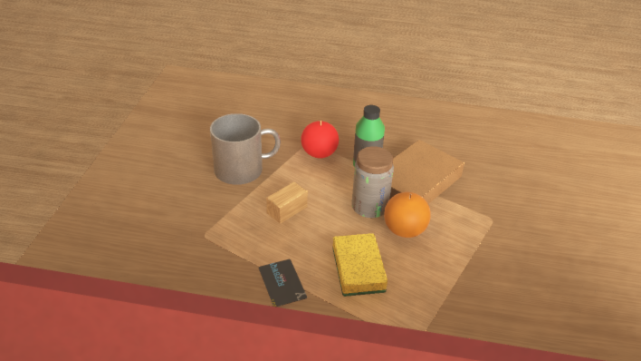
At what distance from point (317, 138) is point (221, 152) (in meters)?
0.183

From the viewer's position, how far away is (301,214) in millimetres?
1117

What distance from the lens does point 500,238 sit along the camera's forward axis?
3.567ft

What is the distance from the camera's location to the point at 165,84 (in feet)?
4.695

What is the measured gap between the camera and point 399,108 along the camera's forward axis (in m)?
1.389

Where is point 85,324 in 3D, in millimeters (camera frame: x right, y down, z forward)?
(-207, 126, 569)

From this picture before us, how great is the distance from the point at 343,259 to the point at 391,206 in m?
0.126

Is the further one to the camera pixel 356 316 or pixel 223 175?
pixel 223 175

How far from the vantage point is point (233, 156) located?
1.134 m

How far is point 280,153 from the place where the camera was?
1.251 meters

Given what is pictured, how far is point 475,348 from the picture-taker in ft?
1.670

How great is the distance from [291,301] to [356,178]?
9.43 inches

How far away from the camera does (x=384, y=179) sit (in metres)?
1.056

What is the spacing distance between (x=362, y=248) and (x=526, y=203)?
34.8 centimetres

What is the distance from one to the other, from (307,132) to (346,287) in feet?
1.168

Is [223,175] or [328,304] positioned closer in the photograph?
[328,304]

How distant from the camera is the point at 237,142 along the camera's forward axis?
1.115 metres

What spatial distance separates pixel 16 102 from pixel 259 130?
1.753 metres

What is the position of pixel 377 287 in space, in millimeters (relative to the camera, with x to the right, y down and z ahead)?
(87, 163, 973)

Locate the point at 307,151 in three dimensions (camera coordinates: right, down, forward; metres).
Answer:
(-0.025, -0.055, 1.219)
